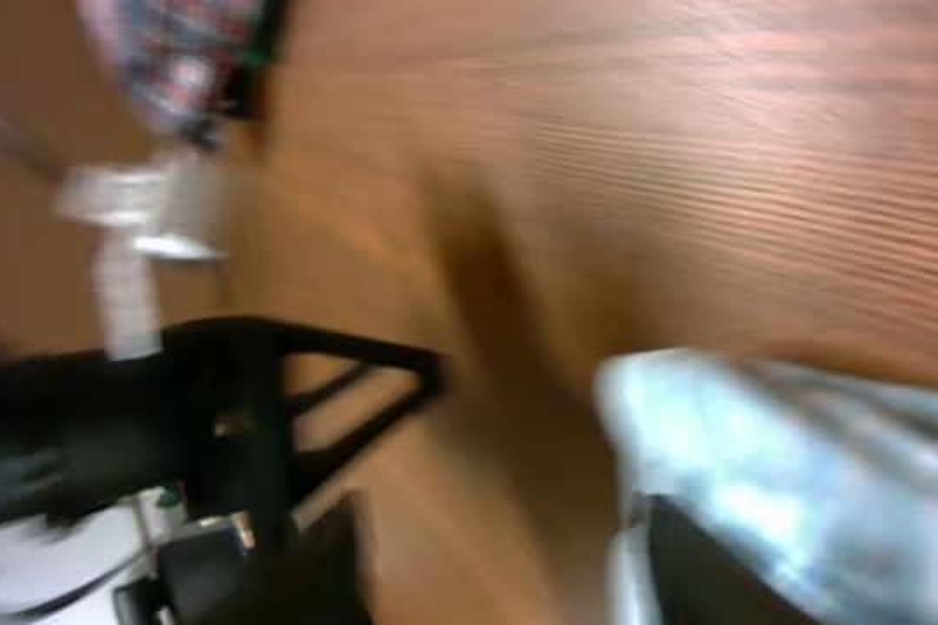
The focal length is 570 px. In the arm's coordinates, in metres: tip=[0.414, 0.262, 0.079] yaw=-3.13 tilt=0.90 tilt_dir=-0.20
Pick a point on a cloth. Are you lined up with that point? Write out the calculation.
Cloth: pixel (886, 492)
Where the gripper would land if lowered straight down: (753, 400)
Offset right in the picture ≈ 0.032 m
Offset up in the picture ≈ -0.010 m
Picture right, in the arm's axes = (cos(yaw), sin(yaw)) = (cos(-3.13), sin(-3.13)) = (-1.000, -0.012)
Picture up, in the arm's axes = (-sin(yaw), cos(yaw)) = (0.012, -1.000)
Move = offset right · picture right + offset up · picture up = 0.032 · (-1.000, -0.012) + (-0.010) · (0.012, -1.000) = (-0.032, 0.010) m
Goal = tip + move = (0.414, 0.262) + (-0.032, 0.010) = (0.382, 0.272) m
Length of the move = √((-0.032)² + 0.010²) = 0.034 m
Lined up (within 0.02 m)? 0.034 ≥ 0.02, so no
